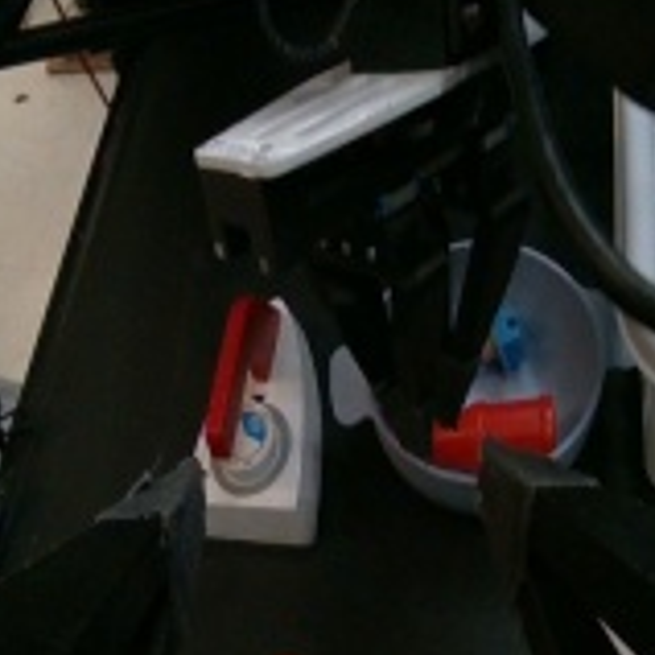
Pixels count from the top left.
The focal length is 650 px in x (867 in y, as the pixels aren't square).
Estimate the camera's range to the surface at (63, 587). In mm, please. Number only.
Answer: 89
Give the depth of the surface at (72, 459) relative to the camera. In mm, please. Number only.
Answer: 443
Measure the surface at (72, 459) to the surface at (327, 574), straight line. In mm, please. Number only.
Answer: 198
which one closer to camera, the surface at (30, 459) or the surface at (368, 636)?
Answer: surface at (368, 636)
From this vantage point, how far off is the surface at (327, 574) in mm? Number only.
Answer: 368
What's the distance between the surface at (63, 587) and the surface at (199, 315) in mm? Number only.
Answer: 410
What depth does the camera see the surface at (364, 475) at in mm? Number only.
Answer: 399
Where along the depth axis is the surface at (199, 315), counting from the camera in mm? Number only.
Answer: 493
